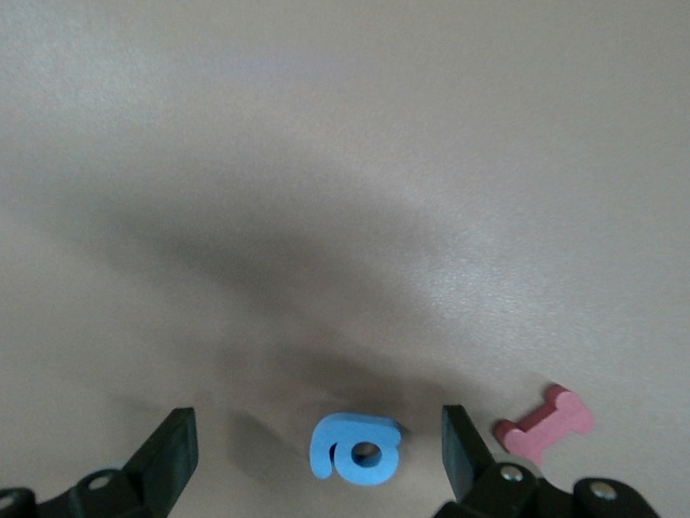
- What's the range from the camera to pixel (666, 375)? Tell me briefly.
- Close to 15.6 centimetres.
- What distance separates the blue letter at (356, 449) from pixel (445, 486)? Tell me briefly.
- Around 3.7 centimetres, point to point.
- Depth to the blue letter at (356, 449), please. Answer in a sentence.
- Its depth is about 16.0 centimetres.
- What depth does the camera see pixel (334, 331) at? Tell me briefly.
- Looks like 15.9 centimetres.
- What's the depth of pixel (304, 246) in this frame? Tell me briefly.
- Maybe 15.8 centimetres.
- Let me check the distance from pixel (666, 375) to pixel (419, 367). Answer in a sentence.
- That's roughly 9.3 centimetres.
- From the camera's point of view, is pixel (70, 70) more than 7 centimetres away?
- Yes.
